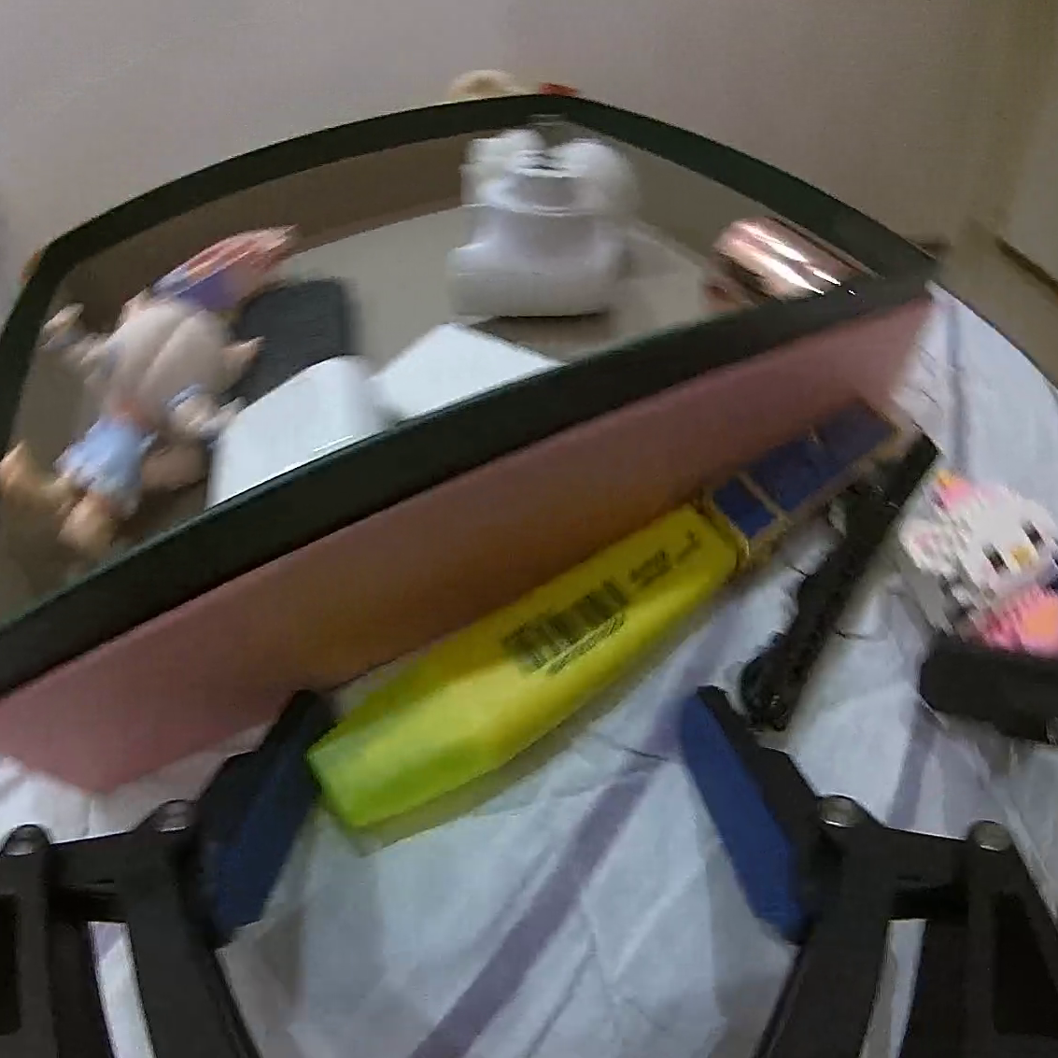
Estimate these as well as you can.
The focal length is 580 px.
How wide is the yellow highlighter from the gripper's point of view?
2.3 cm
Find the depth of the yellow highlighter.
10.3 cm
